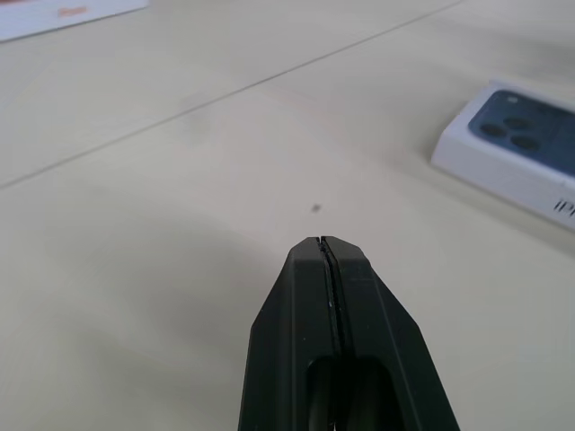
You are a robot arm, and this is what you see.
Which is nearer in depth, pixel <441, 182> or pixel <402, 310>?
pixel <402, 310>

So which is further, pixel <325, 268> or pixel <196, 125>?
pixel <196, 125>

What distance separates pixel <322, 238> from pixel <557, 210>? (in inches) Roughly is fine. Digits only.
7

